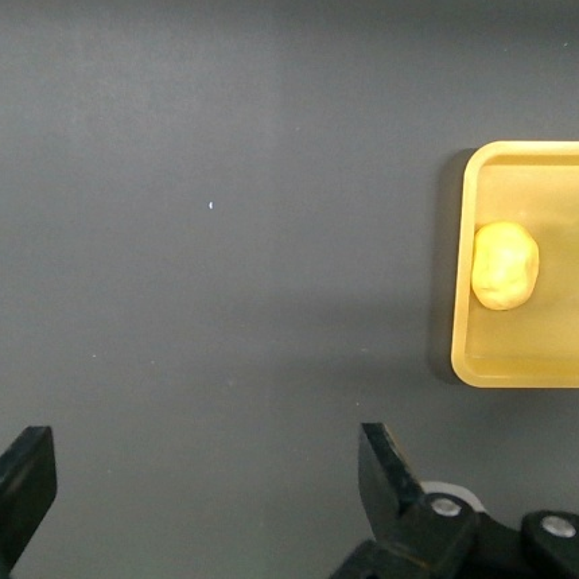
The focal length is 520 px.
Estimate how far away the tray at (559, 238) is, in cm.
55.0
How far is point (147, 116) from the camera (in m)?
0.554
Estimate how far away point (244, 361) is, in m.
0.593
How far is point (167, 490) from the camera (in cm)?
62.0
